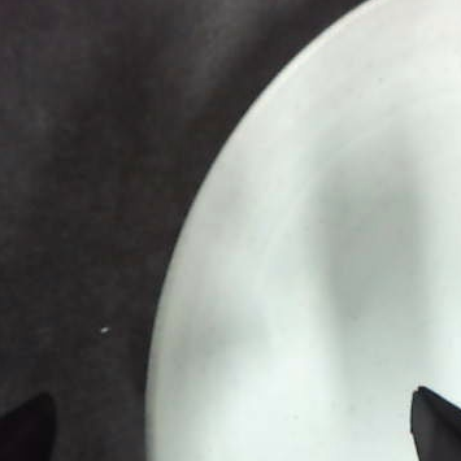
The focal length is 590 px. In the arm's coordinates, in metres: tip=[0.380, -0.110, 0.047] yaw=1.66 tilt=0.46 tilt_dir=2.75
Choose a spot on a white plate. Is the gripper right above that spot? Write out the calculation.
White plate: at (434, 213)
Where the gripper would land: (227, 397)
Gap right in the picture ≈ 0.059 m
Gap up in the picture ≈ 0.045 m
Picture right, in the arm's axes = (cos(yaw), sin(yaw)) = (cos(1.66), sin(1.66)) = (-0.089, 0.996)
Picture up, in the arm's axes = (-sin(yaw), cos(yaw)) = (-0.996, -0.089)
Move = gap right · picture right + gap up · picture up = 0.059 · (-0.089, 0.996) + 0.045 · (-0.996, -0.089) = (-0.050, 0.055) m
Target = tip + move = (0.380, -0.110) + (-0.050, 0.055) = (0.330, -0.055) m
Length of the move = √((-0.050)² + 0.055²) = 0.074 m
Lined up (within 0.02 m)? 0.074 ≥ 0.02, so no
